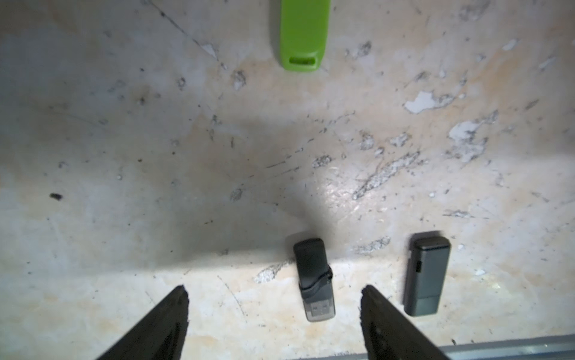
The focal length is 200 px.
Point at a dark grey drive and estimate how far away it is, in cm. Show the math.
Pixel: (426, 274)
Edge pixels: (421, 315), (431, 232)
Size in pixels = √((431 - 421)² + (315 - 232)²) = 84 px
Real size ≈ 5.4 cm
Depth = focal length × real size / size in pixels = 200 × 5.4 / 84 = 12.9 cm
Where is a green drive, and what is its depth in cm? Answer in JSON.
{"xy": [303, 34], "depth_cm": 7.6}
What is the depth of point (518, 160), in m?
0.107
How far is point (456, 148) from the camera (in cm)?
10.3
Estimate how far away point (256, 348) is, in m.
0.141
